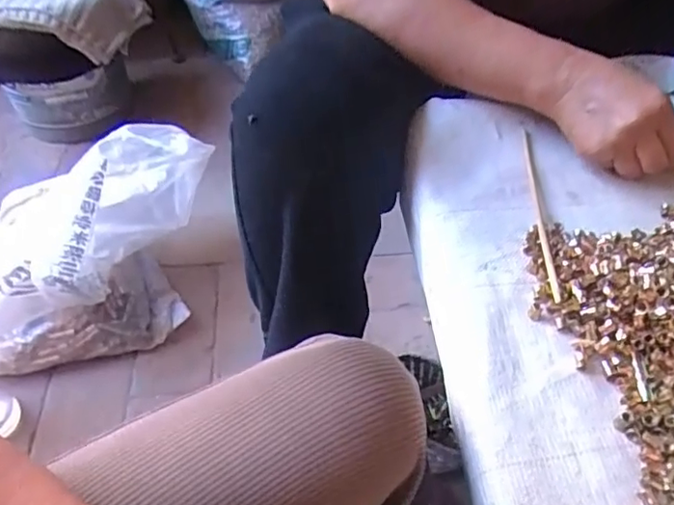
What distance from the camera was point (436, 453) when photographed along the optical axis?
0.707 metres

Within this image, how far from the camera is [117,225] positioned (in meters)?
0.902

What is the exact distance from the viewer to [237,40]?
126.8 cm

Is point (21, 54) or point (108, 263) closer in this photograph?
point (108, 263)

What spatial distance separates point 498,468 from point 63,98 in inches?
41.13

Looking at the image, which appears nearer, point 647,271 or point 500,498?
point 500,498

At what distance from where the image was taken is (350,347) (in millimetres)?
353

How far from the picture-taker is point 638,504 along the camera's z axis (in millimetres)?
326

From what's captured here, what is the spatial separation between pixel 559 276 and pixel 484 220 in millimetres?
80

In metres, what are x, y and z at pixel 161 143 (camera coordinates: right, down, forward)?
(-0.256, -0.160, 0.879)

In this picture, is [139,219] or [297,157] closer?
[297,157]

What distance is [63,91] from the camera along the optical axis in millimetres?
1091

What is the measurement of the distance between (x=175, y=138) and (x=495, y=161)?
53.5 cm

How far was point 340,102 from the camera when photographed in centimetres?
51.5

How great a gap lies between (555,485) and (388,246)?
67.7cm

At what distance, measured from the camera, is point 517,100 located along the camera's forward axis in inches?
21.79

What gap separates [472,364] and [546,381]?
0.159 ft

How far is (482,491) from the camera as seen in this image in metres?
0.336

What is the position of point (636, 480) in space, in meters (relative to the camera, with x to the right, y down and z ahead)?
(0.175, 0.133, 0.334)

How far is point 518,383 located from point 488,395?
2.4cm

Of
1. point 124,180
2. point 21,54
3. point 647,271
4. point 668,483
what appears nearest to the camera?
point 668,483

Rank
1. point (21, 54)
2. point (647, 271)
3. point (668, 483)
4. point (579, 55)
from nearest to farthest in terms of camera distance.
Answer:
point (668, 483) < point (647, 271) < point (579, 55) < point (21, 54)

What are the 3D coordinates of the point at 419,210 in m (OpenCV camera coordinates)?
(0.070, -0.036, 0.495)
